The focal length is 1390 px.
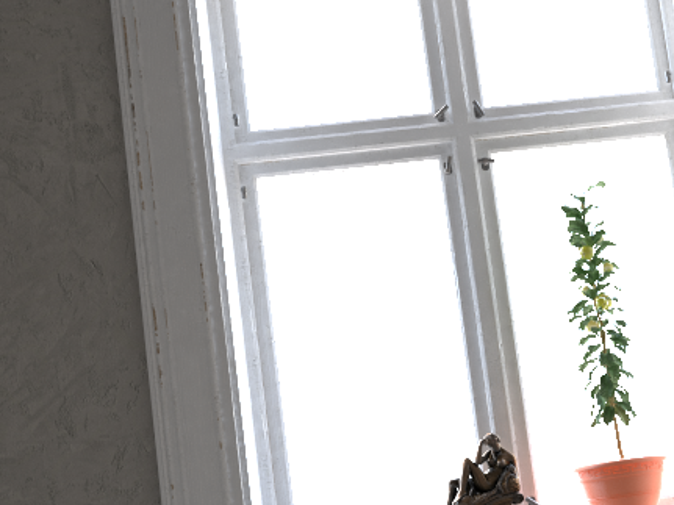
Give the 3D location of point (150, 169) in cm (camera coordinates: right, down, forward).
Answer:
(-46, -20, 356)

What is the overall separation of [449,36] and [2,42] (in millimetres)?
1222

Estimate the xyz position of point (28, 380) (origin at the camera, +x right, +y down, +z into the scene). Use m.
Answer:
(-0.74, 0.32, 3.48)

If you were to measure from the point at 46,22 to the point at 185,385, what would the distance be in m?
1.00

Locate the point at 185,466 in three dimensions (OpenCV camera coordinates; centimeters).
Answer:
(-36, 52, 340)

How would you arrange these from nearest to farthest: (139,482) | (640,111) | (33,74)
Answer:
1. (139,482)
2. (33,74)
3. (640,111)

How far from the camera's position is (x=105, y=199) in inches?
141

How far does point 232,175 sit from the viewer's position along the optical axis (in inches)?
156

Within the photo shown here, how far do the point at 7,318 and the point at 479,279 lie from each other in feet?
4.13

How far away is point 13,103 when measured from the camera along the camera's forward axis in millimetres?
3631

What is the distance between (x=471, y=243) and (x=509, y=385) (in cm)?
42

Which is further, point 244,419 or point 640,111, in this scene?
point 640,111

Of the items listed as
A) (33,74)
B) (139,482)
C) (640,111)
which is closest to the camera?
(139,482)

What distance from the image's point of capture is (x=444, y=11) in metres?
4.05

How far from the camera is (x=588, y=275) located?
12.3 feet

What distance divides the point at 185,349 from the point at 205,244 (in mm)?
268

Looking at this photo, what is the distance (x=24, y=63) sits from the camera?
365 cm

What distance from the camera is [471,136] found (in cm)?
398

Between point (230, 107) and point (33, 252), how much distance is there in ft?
2.50

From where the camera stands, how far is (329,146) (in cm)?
397

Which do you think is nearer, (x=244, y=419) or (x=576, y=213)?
(x=244, y=419)

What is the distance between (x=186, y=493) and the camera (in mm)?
3385
